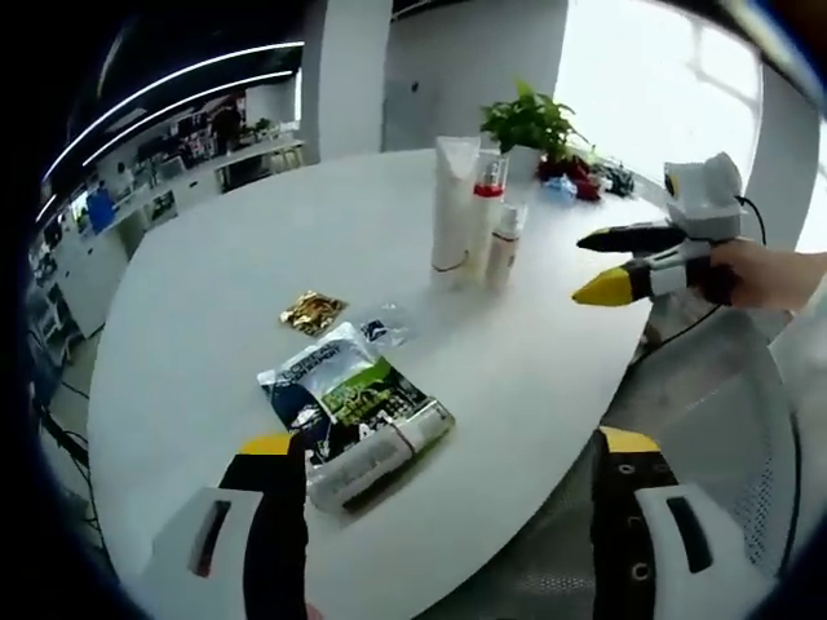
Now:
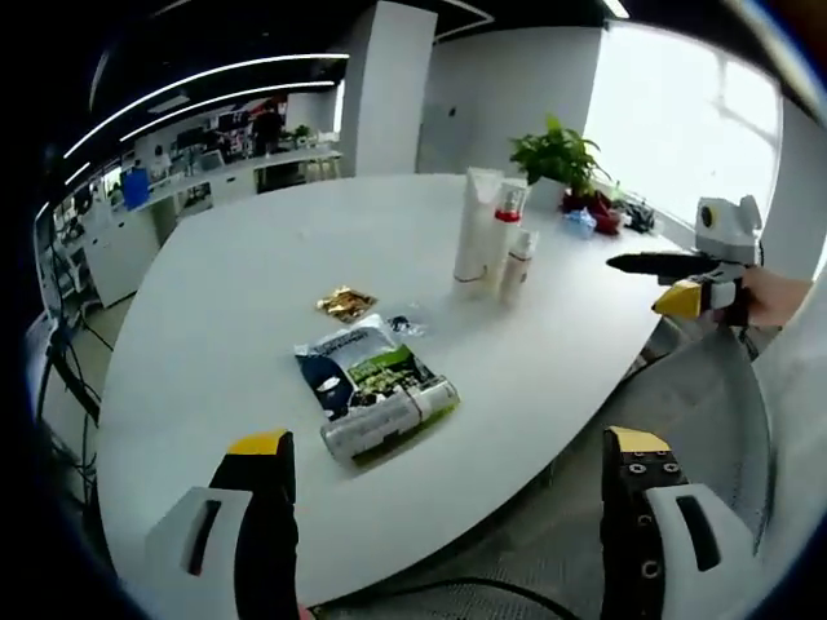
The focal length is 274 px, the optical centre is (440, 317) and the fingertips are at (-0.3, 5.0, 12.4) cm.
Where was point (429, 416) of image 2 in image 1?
[422, 447]
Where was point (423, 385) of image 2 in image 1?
[410, 407]
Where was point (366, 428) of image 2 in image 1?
[350, 475]
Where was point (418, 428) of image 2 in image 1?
[411, 461]
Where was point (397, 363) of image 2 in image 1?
[377, 382]
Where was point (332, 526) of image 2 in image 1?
[334, 582]
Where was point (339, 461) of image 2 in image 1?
[327, 512]
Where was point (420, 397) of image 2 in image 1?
[408, 426]
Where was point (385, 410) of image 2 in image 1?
[370, 450]
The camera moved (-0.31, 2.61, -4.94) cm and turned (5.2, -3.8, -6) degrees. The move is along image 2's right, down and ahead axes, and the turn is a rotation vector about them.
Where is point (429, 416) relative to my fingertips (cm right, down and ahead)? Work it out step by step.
Match in image 1: (422, 447)
Lens distortion: too large to triangulate
Depth ≈ 23.0 cm
Right of the camera ≈ -1.0 cm
Down from the camera ≈ 8.7 cm
Offset = (right, down, depth) − fingertips = (-1.0, 8.7, 23.0) − (-0.3, 5.0, 12.4) = (-0.7, 3.7, 10.6) cm
Is that point where the fingertips would close? no
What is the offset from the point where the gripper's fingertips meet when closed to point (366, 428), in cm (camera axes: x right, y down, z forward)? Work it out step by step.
Match in image 1: (350, 475)
Lens distortion: too large to triangulate
Depth ≈ 19.7 cm
Right of the camera ≈ -5.8 cm
Down from the camera ≈ 8.7 cm
Offset = (right, down, depth) − fingertips = (-5.8, 8.7, 19.7) − (-0.3, 5.0, 12.4) = (-5.5, 3.7, 7.3) cm
Is that point where the fingertips would close? no
